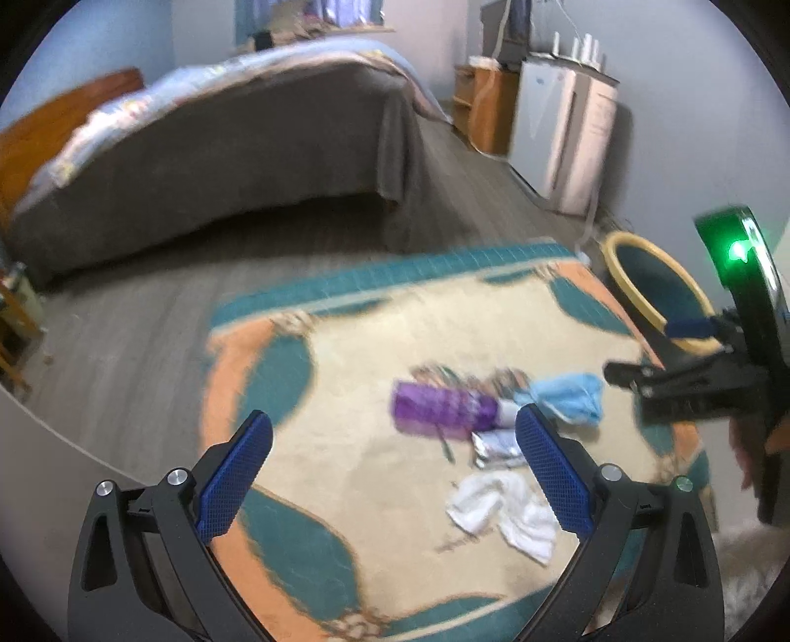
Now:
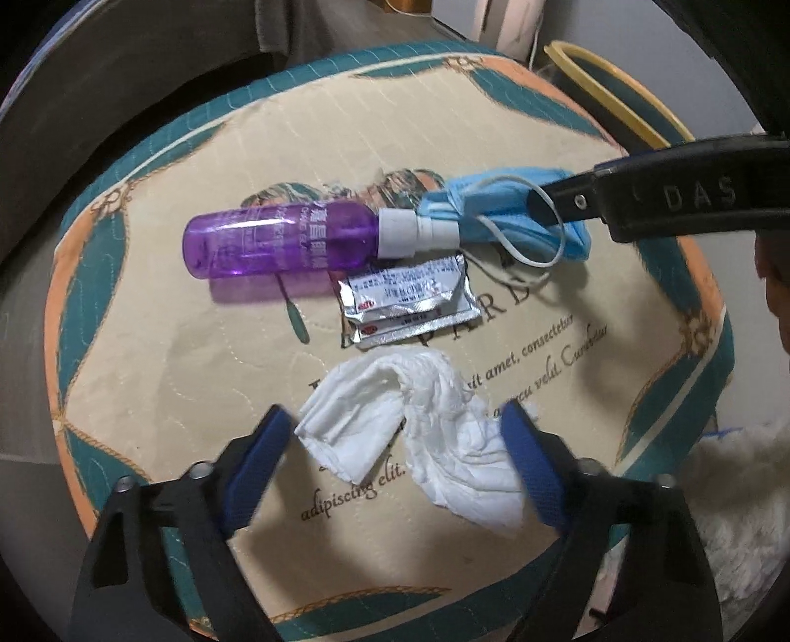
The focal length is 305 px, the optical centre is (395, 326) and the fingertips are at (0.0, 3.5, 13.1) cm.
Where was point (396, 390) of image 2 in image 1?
[498, 490]
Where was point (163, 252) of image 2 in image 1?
[350, 384]
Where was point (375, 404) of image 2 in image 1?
[487, 495]
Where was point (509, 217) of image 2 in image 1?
[563, 401]
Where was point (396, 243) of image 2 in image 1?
[506, 420]
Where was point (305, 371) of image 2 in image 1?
[449, 476]
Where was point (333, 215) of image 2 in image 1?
[478, 402]
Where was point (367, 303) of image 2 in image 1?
[488, 447]
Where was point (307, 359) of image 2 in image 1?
[451, 470]
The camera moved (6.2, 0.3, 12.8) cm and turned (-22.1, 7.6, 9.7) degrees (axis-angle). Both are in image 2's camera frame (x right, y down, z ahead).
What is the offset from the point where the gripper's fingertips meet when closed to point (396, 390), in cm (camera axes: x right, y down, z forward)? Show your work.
Match in image 1: (498, 490)
Lens distortion: too large to triangulate
Depth by eye ≈ 11.3 cm
Right of the camera = (x - centre x) × depth / focal length = (396 - 395) × 11.3 / 305 = 0.0 cm
Down from the camera = (y - centre y) × depth / focal length = (390 - 326) × 11.3 / 305 = 2.4 cm
From the fingertips = (right, down, depth) - fingertips = (0.0, 2.4, 11.3) - (0.0, 3.5, 13.1) = (0.0, -1.1, -1.8) cm
If I closed now, would that point be between the fingertips? maybe
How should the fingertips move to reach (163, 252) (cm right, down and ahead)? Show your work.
Match in image 1: (350, 384)
Lens distortion: too large to triangulate
Depth by eye ≈ 13.7 cm
Right of the camera ≈ -13.7 cm
Down from the camera ≈ -4.3 cm
From the fingertips = (right, down, depth) - fingertips = (-13.7, -4.3, 13.7) - (0.0, 3.5, 13.1) = (-13.7, -7.8, 0.6) cm
If I closed now, would that point be between the fingertips? no
